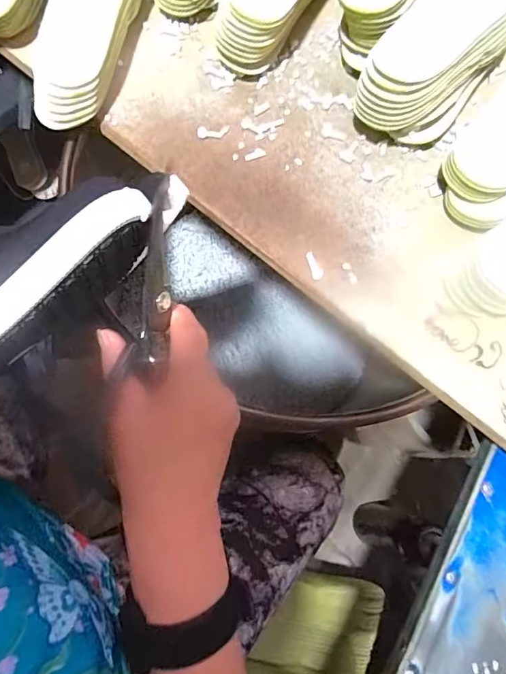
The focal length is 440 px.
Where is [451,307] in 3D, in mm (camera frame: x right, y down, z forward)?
(183, -31, 427)

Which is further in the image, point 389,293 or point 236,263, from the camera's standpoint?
point 236,263

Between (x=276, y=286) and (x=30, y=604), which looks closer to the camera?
(x=30, y=604)

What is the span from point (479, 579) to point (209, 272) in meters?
0.67

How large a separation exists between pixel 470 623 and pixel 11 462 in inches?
17.26

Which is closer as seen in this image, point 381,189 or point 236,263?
point 381,189

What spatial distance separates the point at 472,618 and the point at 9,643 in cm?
38.2

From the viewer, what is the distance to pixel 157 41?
468 millimetres

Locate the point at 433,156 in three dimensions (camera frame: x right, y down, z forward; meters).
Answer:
(0.186, -0.191, 0.465)

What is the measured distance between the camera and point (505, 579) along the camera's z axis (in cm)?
42.9

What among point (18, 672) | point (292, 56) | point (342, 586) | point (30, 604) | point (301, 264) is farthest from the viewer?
point (342, 586)

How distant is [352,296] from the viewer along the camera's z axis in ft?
1.39

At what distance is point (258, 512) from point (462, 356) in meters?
0.25

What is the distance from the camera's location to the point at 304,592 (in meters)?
0.79

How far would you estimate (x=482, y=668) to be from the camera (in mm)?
408

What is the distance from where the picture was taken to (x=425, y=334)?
0.42 metres

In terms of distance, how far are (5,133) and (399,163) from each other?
0.60 m

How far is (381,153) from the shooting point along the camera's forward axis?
457 mm

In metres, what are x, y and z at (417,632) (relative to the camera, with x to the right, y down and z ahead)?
(0.137, 0.248, 0.404)

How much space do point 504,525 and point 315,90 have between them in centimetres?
46.9

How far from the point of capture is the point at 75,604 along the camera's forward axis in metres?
0.24

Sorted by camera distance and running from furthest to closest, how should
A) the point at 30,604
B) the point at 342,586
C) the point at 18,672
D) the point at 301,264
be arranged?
1. the point at 342,586
2. the point at 301,264
3. the point at 30,604
4. the point at 18,672

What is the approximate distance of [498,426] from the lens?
41.0 centimetres
